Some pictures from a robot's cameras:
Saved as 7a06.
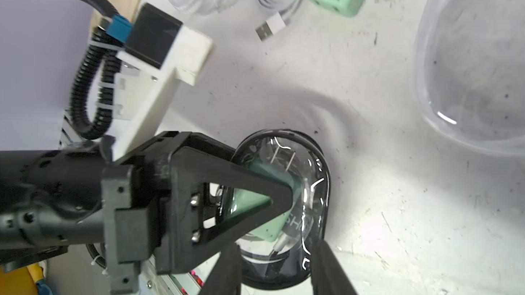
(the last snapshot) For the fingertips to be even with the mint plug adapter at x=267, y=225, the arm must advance six centimetres.
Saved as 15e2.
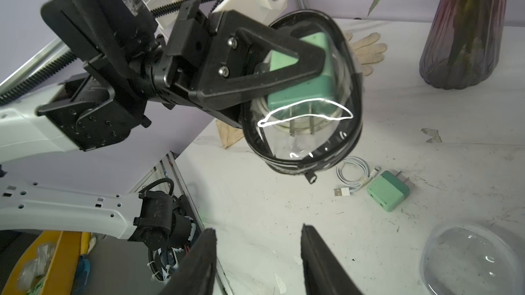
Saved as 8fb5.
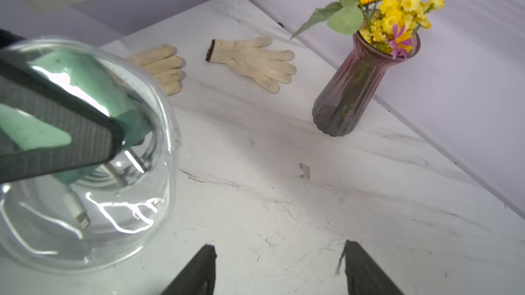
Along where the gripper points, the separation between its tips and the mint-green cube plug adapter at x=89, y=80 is three centimetres.
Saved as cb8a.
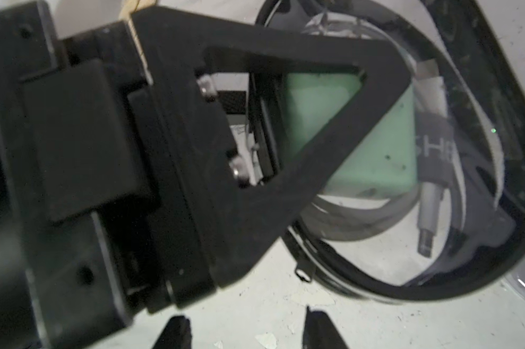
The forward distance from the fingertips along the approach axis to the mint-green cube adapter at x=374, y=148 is three centimetres.
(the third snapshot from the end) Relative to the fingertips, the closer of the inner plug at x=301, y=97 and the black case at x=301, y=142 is the black case.
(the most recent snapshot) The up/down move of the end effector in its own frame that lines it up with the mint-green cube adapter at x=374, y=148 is four centimetres up.
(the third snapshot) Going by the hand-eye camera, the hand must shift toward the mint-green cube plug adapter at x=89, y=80 up.
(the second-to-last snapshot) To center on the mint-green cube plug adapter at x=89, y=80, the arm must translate left.
